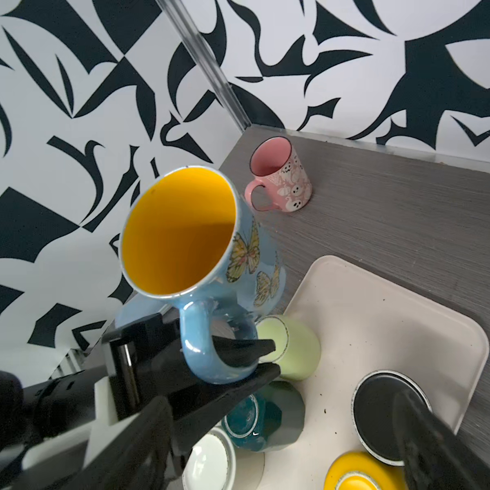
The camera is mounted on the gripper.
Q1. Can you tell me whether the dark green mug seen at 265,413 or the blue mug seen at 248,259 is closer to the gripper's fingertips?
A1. The blue mug

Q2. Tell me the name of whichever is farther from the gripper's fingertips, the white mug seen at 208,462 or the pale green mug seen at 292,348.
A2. The white mug

